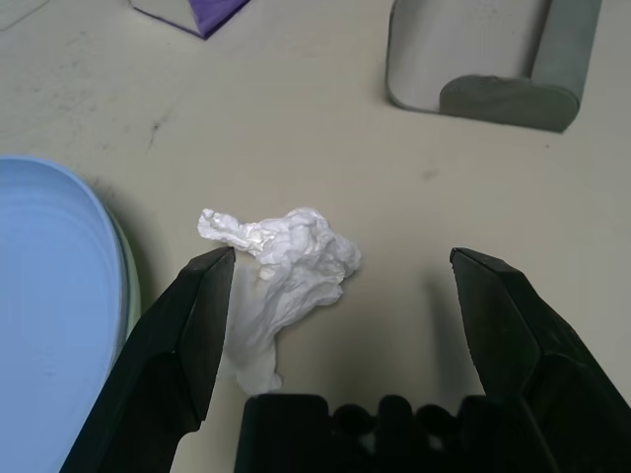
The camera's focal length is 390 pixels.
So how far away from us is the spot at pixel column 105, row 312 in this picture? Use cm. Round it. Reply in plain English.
The scene depth at the spot at pixel column 105, row 312 is 17 cm.

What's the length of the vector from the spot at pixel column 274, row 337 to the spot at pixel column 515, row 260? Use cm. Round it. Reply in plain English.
The segment joining the spot at pixel column 274, row 337 and the spot at pixel column 515, row 260 has a length of 10 cm.

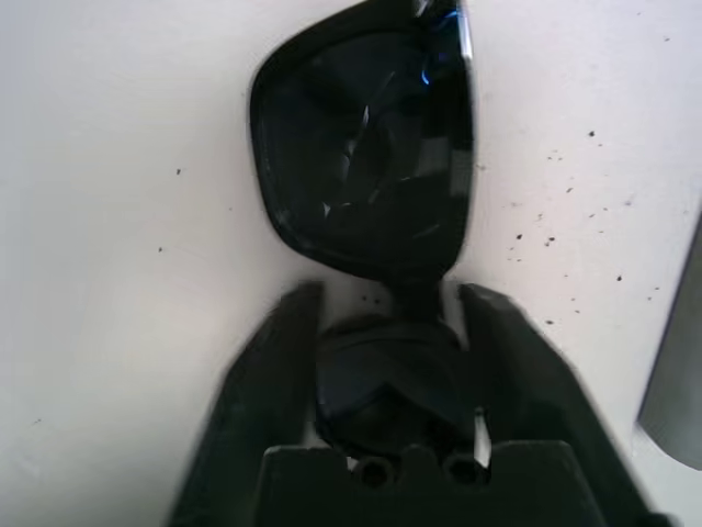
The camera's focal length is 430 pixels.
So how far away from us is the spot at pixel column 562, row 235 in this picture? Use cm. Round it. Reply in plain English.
The scene depth at the spot at pixel column 562, row 235 is 13 cm.

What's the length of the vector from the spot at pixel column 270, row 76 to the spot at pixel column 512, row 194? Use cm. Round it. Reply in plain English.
The segment joining the spot at pixel column 270, row 76 and the spot at pixel column 512, row 194 has a length of 7 cm.

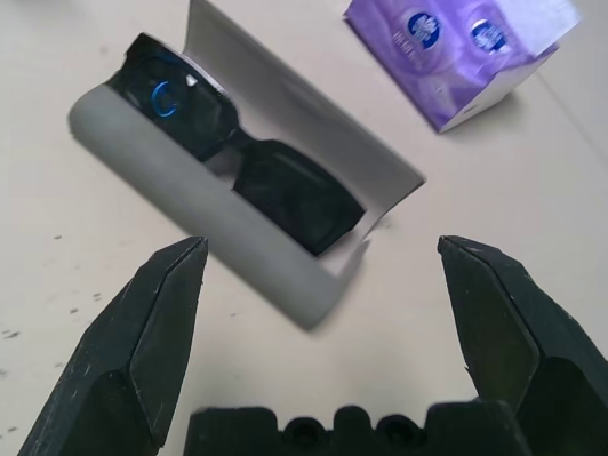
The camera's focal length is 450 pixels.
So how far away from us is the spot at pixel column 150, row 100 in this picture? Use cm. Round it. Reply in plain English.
The scene depth at the spot at pixel column 150, row 100 is 21 cm.

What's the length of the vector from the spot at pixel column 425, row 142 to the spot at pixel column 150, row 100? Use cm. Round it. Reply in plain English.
The segment joining the spot at pixel column 425, row 142 and the spot at pixel column 150, row 100 has a length of 19 cm.

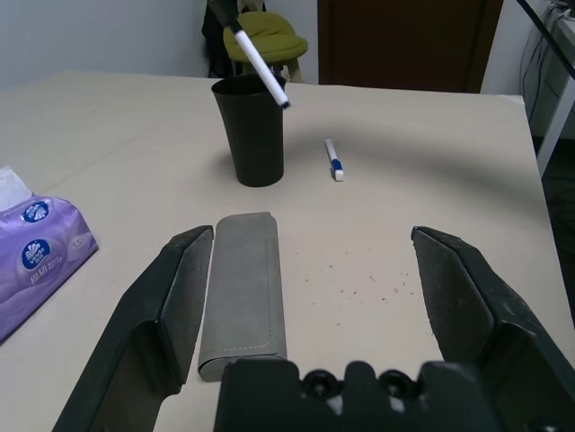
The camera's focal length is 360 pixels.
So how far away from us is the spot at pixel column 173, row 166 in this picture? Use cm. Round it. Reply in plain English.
The scene depth at the spot at pixel column 173, row 166 is 49 cm.

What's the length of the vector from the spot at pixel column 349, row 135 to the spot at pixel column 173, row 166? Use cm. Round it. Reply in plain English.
The segment joining the spot at pixel column 349, row 135 and the spot at pixel column 173, row 166 has a length of 26 cm.

